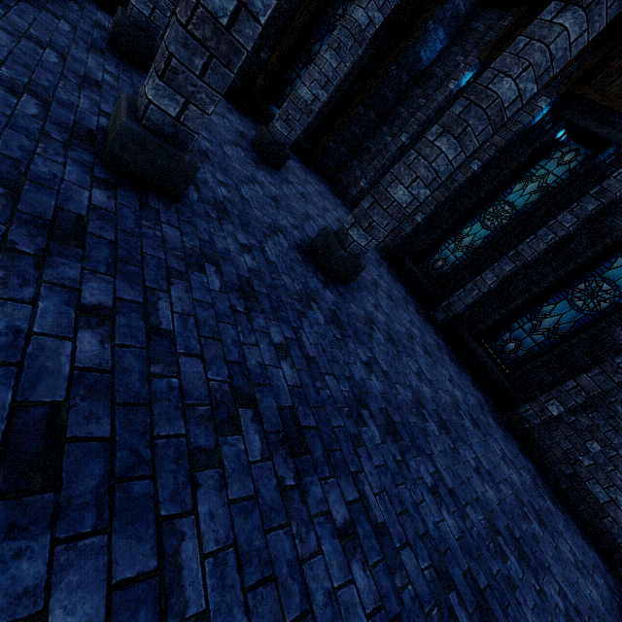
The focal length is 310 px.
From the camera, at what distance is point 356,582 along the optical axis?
73.7 inches

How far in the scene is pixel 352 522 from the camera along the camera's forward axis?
7.06 ft

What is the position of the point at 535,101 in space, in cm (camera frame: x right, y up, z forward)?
(577, 540, 802)

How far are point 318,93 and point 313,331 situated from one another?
5.87m

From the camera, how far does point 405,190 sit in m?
4.39

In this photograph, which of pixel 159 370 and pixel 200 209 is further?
pixel 200 209

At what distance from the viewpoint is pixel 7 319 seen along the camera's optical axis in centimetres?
151

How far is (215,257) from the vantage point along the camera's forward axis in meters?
3.15

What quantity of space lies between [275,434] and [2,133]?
294 cm

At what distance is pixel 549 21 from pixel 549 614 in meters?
6.35

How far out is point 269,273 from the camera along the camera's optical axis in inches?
148

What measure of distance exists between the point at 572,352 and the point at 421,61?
405 inches

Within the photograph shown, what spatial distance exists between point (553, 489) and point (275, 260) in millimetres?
7004

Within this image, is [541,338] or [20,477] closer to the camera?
[20,477]

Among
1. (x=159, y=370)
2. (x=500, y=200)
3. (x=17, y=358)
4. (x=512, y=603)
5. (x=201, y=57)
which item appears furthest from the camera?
(x=500, y=200)

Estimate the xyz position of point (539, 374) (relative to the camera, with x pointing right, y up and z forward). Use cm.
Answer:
(506, -141, 688)

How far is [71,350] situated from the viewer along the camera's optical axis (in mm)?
1617

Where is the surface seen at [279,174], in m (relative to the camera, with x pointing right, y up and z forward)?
(-0.77, 3.32, 7.56)

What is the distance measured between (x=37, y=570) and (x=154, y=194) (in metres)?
2.98

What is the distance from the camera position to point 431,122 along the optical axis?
10359 millimetres

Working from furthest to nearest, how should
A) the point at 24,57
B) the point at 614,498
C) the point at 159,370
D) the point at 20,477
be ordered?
1. the point at 614,498
2. the point at 24,57
3. the point at 159,370
4. the point at 20,477

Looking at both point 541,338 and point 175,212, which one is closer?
point 175,212

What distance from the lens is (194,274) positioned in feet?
8.99
